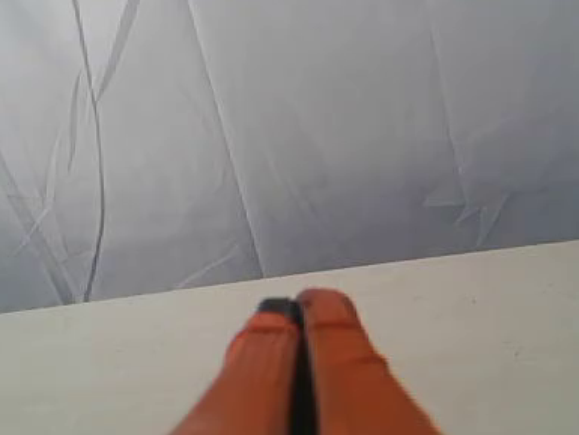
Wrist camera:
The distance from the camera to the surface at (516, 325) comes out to 569 millimeters.
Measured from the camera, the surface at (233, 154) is 833 millimeters away.
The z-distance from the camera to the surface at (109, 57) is 820 millimeters.
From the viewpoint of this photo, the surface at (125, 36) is 805 millimeters away.
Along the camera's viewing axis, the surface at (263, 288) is 728 millimeters out.
